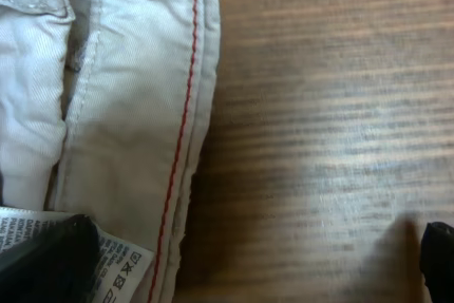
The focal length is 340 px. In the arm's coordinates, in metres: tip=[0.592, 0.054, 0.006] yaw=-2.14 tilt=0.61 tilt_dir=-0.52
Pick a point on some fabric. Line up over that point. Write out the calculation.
Fabric: at (73, 18)
Going straight down, the gripper lands at: (259, 227)
Gap right in the image ≈ -0.053 m
Gap up in the image ≈ 0.060 m
Image right, in the arm's axes = (cos(yaw), sin(yaw)) = (cos(-2.14), sin(-2.14)) = (-0.539, -0.842)
Image up, in the arm's axes = (-sin(yaw), cos(yaw)) = (0.842, -0.539)
Move = gap right × image right + gap up × image up = -0.053 × (-0.539, -0.842) + 0.060 × (0.842, -0.539) = (0.079, 0.012) m
Target = tip + move = (0.592, 0.054) + (0.079, 0.012) = (0.671, 0.066) m
Distance to move = √(0.079² + 0.012²) = 0.080 m
Already lined up (within 0.02 m)? 0.080 ≥ 0.02, so no
